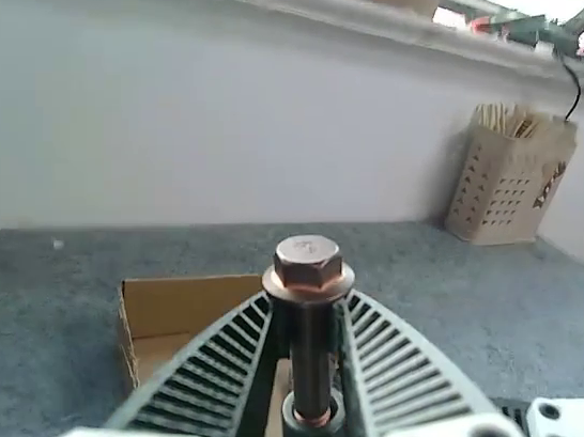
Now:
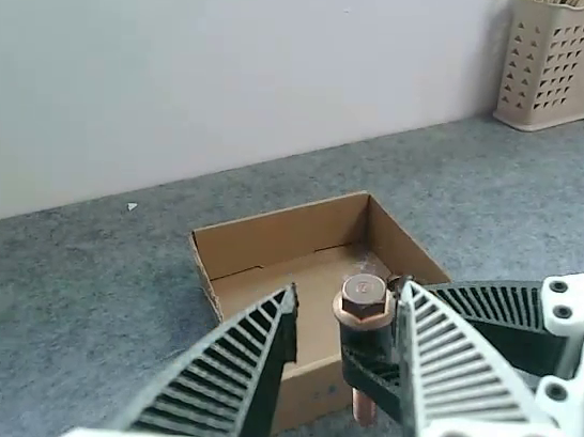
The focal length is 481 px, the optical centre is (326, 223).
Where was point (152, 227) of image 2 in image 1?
[75, 269]
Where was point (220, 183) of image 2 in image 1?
[163, 237]
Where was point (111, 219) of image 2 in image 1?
[30, 253]
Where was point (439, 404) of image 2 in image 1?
on the gripper
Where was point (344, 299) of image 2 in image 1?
moved
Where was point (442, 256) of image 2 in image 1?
hidden
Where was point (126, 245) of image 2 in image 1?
[40, 284]
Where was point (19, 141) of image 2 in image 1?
out of view
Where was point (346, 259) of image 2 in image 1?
hidden
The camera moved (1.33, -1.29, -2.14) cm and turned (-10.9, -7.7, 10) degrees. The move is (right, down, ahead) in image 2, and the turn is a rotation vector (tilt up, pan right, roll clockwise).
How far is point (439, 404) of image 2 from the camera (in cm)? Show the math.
Match in image 1: it moves with the camera, so can't triangulate
Depth ~ 8.4 cm
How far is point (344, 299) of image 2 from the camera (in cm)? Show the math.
Match in image 1: it moved, so can't triangulate
Depth ~ 15.0 cm
